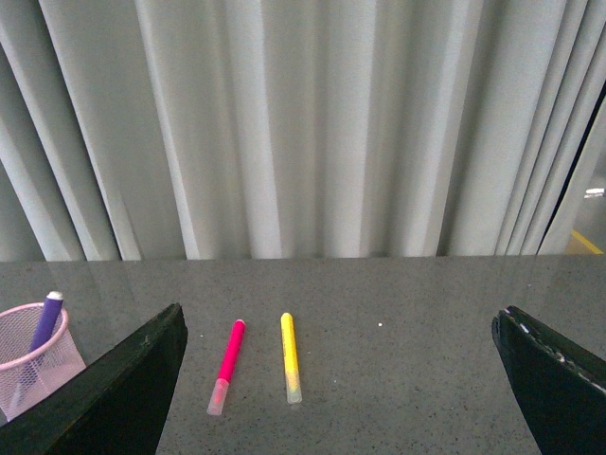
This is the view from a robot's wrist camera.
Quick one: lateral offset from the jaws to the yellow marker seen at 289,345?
Left 1.0 inches.

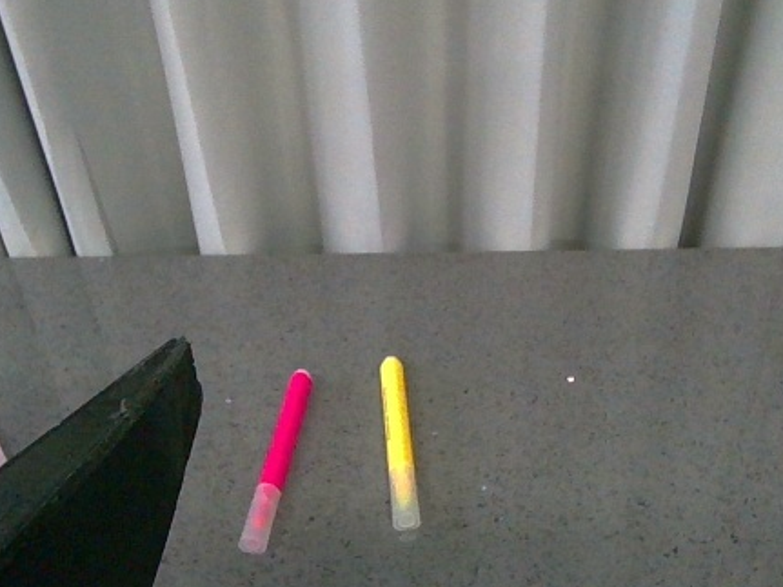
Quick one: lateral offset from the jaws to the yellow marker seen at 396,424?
Left 1.0 inches.

